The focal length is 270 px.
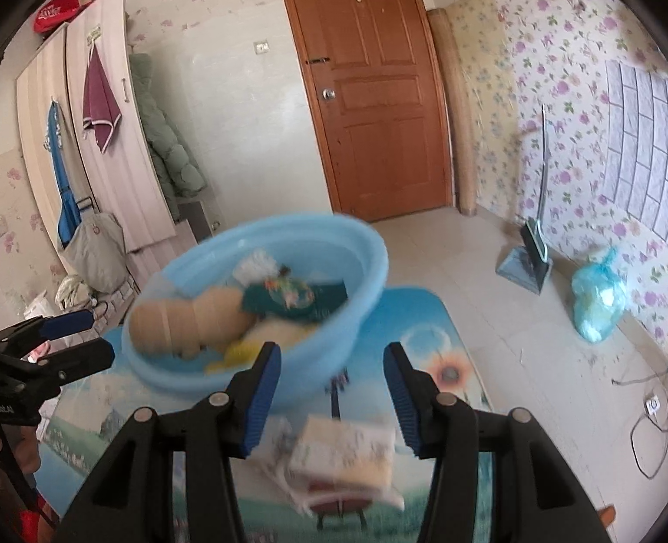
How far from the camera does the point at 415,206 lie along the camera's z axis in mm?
1774

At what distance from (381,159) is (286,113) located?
65.6 centimetres

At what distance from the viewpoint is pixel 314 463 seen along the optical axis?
129 mm

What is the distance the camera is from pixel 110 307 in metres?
0.72

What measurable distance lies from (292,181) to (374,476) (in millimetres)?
1602

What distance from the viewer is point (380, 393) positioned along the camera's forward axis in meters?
0.20

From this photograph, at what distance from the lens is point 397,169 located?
5.302 ft

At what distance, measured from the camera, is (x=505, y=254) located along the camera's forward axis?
47.46 inches

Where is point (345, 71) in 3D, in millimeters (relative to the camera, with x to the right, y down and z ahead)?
(69, -1170, 1234)

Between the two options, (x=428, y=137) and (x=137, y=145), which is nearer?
(x=137, y=145)

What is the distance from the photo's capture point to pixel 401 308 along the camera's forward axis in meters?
0.28

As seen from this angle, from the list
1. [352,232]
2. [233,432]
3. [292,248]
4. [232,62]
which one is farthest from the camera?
[232,62]

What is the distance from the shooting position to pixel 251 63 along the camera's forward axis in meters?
1.11

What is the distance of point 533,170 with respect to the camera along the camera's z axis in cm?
100.7

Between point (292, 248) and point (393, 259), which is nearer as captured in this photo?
point (292, 248)

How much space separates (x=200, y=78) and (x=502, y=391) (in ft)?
6.59

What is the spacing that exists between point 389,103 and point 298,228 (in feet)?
4.91

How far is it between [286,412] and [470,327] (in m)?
0.90

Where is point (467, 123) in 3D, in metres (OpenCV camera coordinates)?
(0.838, -0.938, 1.339)

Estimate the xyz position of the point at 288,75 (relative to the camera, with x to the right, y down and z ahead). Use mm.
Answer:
(-257, -1114, 1202)

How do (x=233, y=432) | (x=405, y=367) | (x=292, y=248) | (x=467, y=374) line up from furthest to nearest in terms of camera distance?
(x=292, y=248)
(x=467, y=374)
(x=405, y=367)
(x=233, y=432)

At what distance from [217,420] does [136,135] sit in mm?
982

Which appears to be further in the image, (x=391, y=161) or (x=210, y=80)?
(x=391, y=161)
